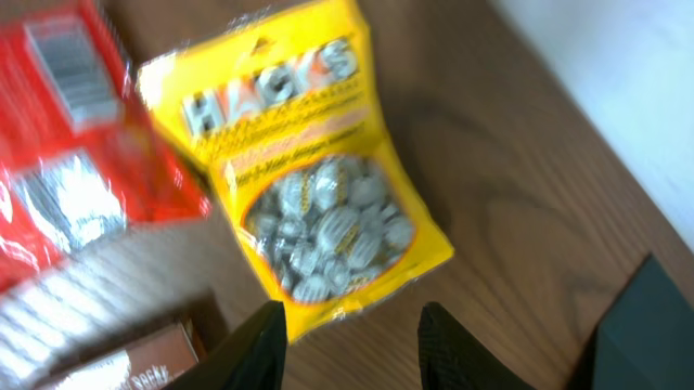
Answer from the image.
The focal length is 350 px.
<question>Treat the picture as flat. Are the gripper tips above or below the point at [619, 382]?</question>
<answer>above</answer>
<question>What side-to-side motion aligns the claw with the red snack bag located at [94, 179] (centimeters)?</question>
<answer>left: 10.9 centimeters</answer>
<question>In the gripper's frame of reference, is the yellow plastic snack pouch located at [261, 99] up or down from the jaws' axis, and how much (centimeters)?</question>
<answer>up: 3.9 centimeters</answer>
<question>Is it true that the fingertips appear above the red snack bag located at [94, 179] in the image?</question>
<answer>no</answer>
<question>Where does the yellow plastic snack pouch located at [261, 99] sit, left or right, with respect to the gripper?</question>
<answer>left</answer>
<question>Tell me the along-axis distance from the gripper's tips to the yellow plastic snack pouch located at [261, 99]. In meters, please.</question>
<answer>0.104 meters</answer>
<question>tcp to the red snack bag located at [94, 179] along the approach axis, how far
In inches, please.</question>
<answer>2.7 inches</answer>
